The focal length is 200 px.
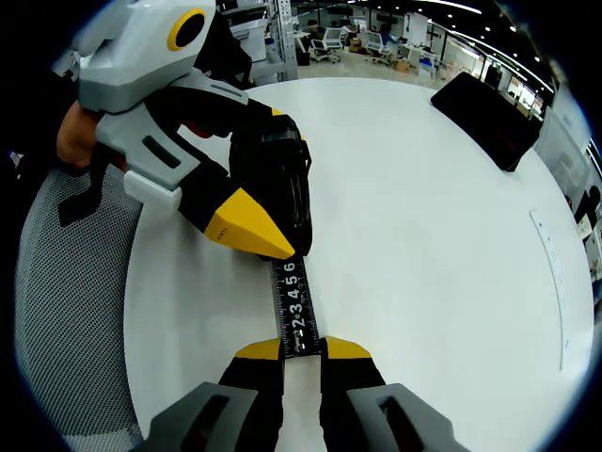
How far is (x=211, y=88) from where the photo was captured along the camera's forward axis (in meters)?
0.108

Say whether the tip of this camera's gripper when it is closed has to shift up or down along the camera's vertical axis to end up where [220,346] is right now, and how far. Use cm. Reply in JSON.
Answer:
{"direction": "down", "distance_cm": 2.2}

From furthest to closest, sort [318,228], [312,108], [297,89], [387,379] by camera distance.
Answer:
[297,89] → [312,108] → [318,228] → [387,379]

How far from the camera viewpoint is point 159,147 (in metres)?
0.077

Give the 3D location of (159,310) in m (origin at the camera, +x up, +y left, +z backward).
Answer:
(-0.068, 0.136, -0.144)

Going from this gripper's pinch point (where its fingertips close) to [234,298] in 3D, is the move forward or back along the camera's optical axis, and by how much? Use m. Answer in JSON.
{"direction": "forward", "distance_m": 0.022}

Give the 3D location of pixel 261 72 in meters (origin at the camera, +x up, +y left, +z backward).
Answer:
(0.796, 0.204, -0.698)

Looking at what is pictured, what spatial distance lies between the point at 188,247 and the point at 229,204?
115 millimetres

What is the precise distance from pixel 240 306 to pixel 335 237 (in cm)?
9.5

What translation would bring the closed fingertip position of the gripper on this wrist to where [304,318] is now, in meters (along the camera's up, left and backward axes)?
(0.014, 0.003, 0.013)

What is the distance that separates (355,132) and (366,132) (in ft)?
0.050

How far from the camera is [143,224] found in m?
0.195

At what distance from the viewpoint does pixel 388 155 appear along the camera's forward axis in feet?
0.661

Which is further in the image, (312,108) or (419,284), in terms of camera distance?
(312,108)

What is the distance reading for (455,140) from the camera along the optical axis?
0.220 metres

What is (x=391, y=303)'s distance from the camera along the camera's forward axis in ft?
0.442

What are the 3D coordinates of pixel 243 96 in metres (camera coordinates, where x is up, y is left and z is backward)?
(0.117, 0.050, -0.129)

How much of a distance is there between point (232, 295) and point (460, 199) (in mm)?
253

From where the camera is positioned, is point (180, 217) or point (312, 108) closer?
point (180, 217)

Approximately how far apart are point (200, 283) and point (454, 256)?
231 mm

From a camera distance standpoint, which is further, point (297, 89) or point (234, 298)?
point (297, 89)

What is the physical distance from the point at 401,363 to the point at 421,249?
9.6 cm

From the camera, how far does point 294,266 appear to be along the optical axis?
12.8cm

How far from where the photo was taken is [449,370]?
0.334 ft

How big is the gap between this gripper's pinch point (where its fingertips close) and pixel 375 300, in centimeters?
5.4

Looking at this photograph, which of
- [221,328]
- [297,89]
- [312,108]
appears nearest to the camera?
[221,328]

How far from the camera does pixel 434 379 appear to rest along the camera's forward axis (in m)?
0.101
